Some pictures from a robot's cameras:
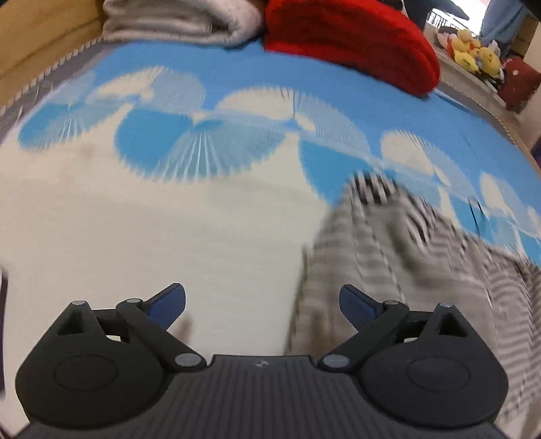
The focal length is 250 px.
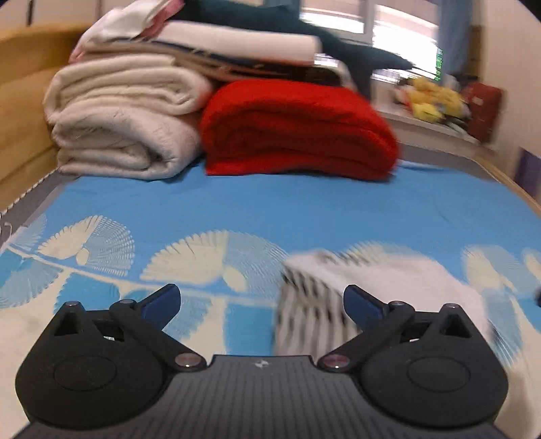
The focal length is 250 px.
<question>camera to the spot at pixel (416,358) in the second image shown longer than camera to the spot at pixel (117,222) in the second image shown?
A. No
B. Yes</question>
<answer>A</answer>
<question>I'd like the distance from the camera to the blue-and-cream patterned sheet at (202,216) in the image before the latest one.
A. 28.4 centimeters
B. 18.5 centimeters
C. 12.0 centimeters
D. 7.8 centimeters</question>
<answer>A</answer>
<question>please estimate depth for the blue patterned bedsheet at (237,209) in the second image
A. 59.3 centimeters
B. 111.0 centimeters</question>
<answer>A</answer>
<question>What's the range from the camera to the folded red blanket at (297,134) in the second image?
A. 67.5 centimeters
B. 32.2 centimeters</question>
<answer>A</answer>
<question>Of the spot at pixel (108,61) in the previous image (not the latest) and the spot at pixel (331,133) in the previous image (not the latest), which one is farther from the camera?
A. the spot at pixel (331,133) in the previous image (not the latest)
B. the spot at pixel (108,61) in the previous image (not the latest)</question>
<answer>B</answer>
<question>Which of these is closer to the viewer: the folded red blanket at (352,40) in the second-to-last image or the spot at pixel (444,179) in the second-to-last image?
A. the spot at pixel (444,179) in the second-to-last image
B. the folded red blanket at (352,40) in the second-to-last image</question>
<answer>A</answer>
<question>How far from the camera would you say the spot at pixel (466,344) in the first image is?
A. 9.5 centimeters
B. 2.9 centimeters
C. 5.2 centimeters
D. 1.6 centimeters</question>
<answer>C</answer>
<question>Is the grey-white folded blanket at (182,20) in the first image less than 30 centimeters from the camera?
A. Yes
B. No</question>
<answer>B</answer>
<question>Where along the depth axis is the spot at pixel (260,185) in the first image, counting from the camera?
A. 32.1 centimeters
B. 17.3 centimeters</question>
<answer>A</answer>
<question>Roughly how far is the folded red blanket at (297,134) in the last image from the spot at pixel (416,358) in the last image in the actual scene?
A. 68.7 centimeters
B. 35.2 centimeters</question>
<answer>A</answer>
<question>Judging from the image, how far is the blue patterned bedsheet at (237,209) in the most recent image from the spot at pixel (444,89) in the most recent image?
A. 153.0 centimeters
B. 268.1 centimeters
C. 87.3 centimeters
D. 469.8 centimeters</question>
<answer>A</answer>
